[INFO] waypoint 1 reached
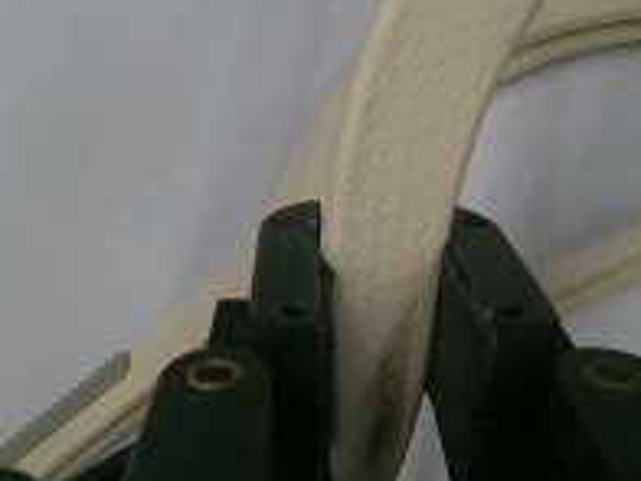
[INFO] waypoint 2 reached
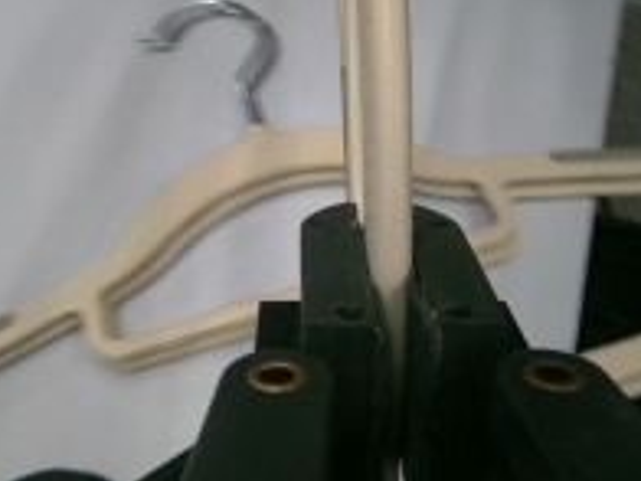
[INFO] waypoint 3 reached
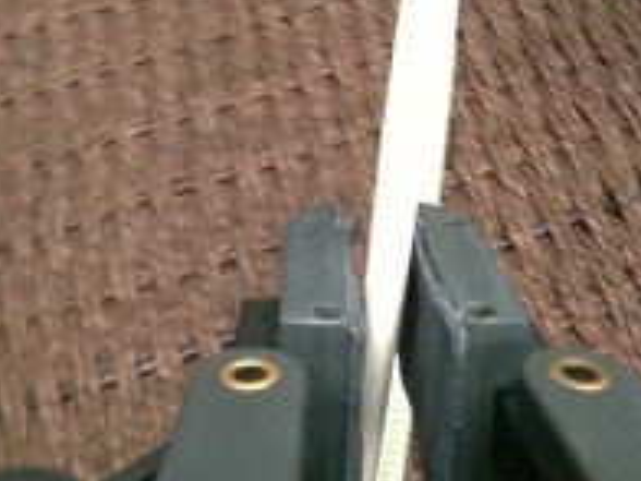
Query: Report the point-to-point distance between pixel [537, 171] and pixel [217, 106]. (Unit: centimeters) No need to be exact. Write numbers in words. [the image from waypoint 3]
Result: ten centimetres
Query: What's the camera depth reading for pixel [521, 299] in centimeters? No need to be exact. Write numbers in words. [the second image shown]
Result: twenty-five centimetres
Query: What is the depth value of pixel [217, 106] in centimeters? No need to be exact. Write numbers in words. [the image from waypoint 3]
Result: twenty-three centimetres
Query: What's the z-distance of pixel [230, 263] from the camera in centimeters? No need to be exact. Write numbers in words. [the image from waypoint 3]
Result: twenty-one centimetres
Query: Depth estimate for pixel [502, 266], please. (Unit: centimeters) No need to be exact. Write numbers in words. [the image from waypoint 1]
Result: eight centimetres
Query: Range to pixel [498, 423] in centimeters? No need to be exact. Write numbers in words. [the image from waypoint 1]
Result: eight centimetres
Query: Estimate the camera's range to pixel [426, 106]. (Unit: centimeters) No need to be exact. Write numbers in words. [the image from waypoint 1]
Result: eight centimetres
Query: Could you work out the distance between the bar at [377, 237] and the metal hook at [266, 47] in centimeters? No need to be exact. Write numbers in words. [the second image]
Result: twenty-three centimetres
